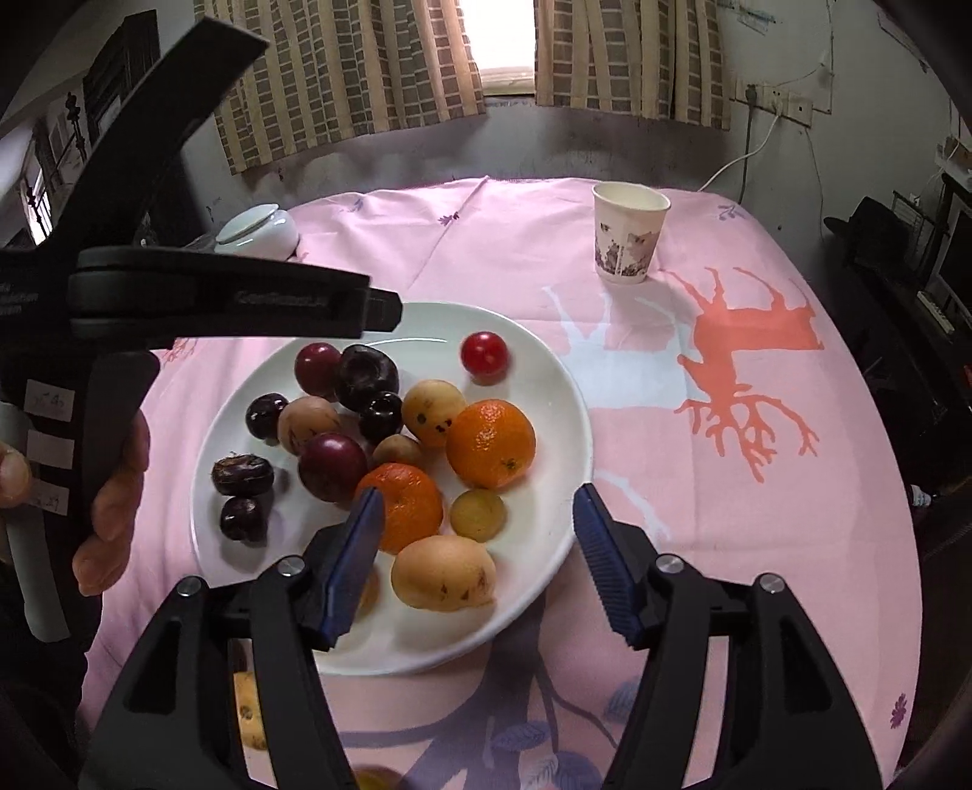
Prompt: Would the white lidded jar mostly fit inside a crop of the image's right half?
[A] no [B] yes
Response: A

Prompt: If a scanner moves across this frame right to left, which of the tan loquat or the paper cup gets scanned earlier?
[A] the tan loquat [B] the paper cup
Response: B

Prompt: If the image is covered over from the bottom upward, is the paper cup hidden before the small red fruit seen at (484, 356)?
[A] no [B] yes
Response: A

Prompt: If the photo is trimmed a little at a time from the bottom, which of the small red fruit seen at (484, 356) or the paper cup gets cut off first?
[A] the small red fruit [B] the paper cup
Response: A

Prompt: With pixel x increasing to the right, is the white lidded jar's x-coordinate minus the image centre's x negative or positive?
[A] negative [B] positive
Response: A

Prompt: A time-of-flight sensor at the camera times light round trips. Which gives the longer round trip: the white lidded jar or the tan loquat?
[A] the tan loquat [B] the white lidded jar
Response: B

